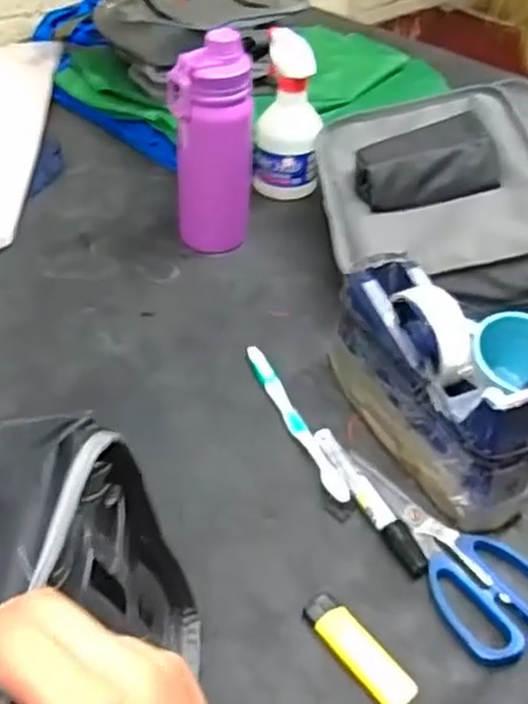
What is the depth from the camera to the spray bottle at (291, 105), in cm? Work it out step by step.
Opposite edges: (293, 30), (275, 200)
Real span across the line of sight ≈ 20.2 cm
Span in pixels = √((293 − 275)² + (200 − 30)²) = 171 px
Focal length ≈ 720 px
Depth = focal length × real span / span in pixels = 720 × 20.2 / 171 = 85.1 cm
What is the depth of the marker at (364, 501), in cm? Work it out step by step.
Opposite edges: (319, 429), (424, 573)
Real span across the line of sight ≈ 13.8 cm
Span in pixels = √((424 − 319)² + (573 − 429)²) = 178 px
Depth = focal length × real span / span in pixels = 720 × 13.8 / 178 = 55.8 cm
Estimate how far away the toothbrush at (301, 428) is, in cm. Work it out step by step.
Opposite edges: (246, 348), (346, 503)
Real span across the line of sight ≈ 15.7 cm
Span in pixels = √((346 − 246)² + (503 − 348)²) = 184 px
Depth = focal length × real span / span in pixels = 720 × 15.7 / 184 = 61.4 cm
